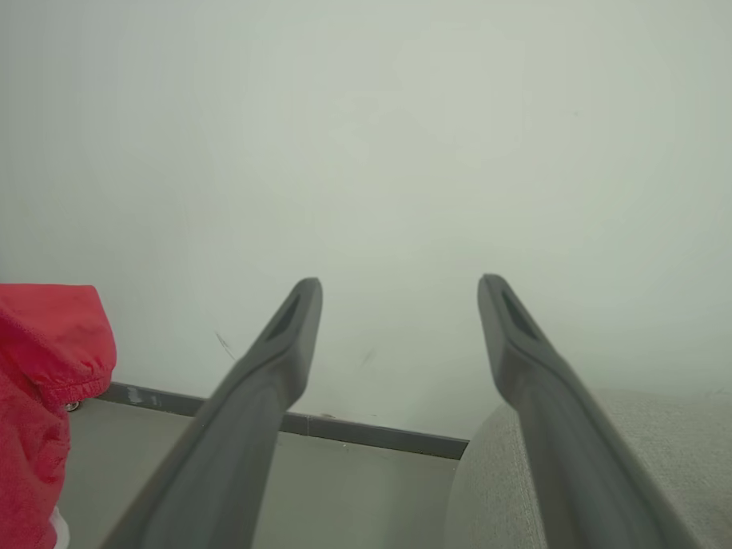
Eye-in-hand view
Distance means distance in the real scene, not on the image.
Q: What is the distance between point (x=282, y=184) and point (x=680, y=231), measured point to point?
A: 59.5 centimeters
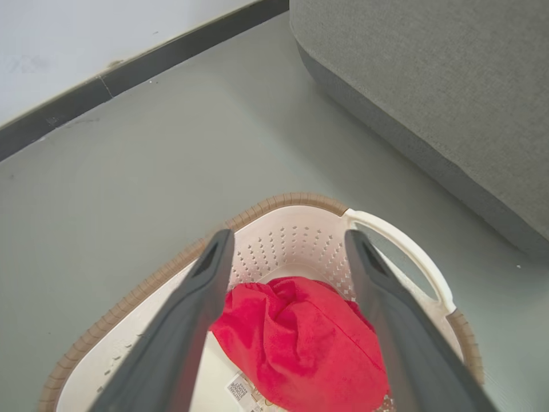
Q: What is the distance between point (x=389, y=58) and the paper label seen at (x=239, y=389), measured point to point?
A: 44.3 centimeters
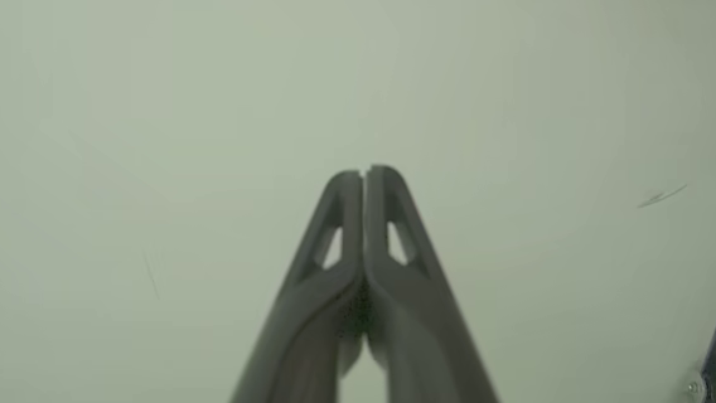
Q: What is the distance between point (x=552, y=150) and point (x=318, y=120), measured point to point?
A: 30.2 centimeters
